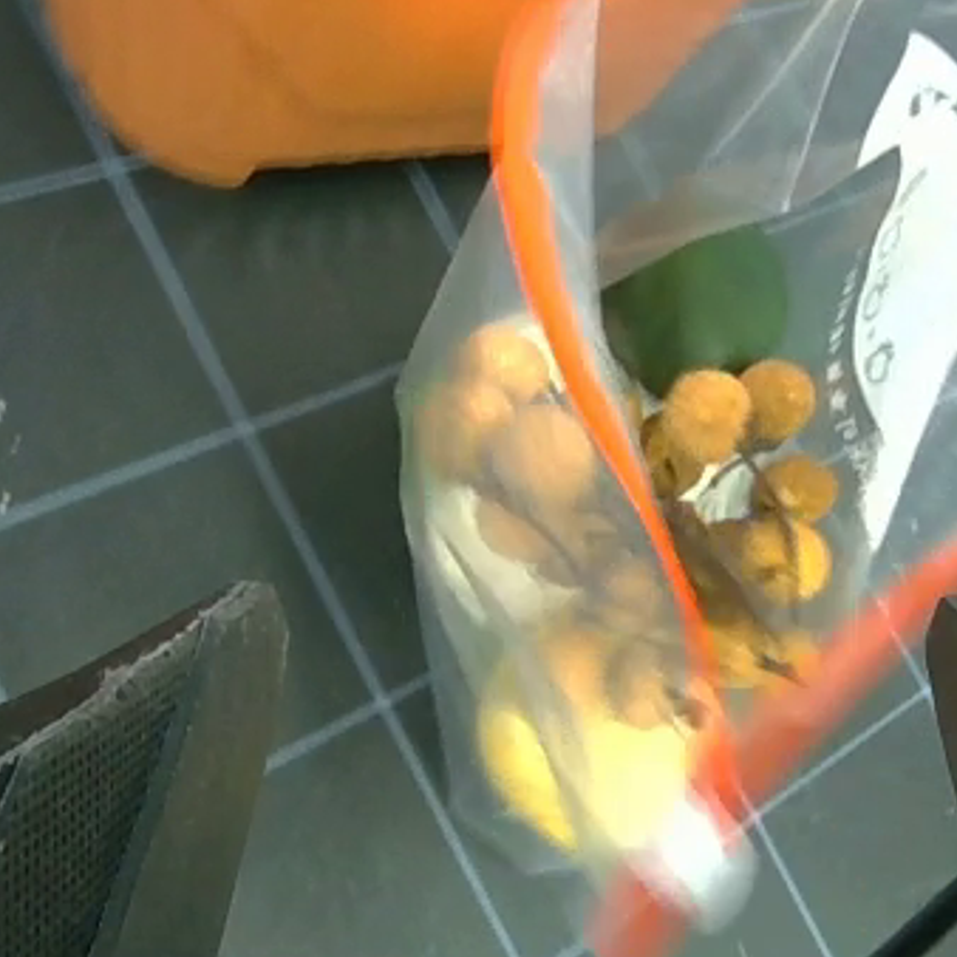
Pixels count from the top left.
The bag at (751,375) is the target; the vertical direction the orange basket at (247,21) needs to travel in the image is down.
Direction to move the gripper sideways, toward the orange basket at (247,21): left.
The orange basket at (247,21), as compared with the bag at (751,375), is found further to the left in the image.
